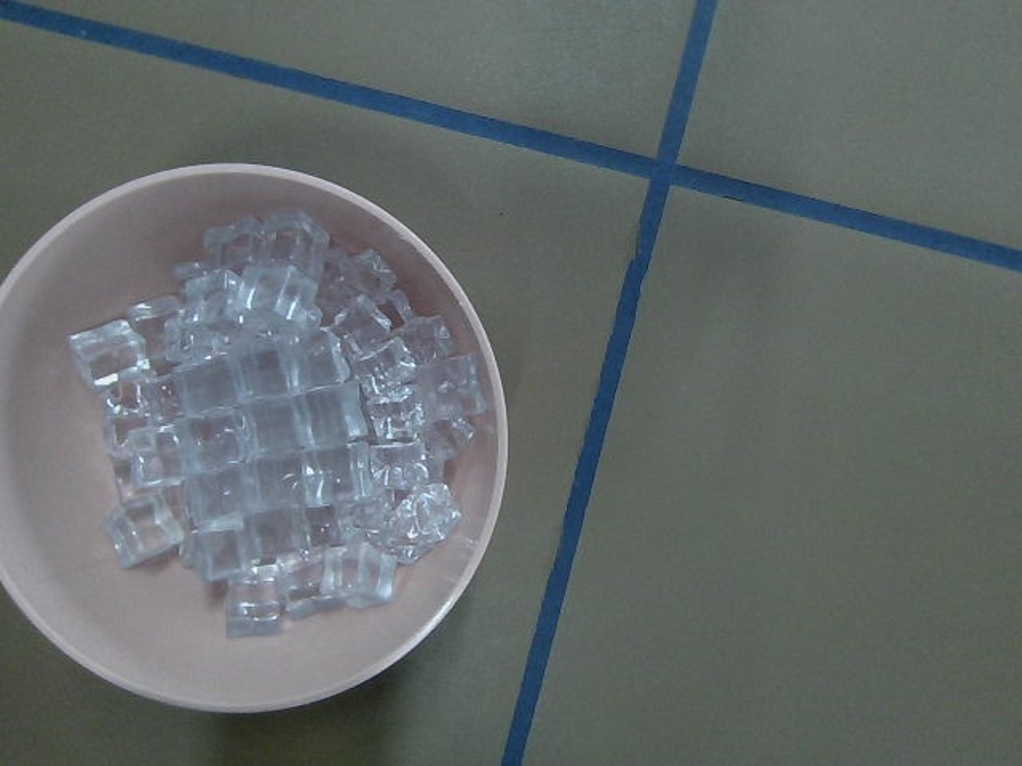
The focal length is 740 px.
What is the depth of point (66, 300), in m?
0.293
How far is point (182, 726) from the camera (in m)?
0.370
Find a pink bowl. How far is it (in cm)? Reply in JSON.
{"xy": [144, 629], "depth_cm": 30.2}
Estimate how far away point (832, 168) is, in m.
0.359
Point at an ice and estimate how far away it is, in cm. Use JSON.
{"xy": [107, 350], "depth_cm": 31.3}
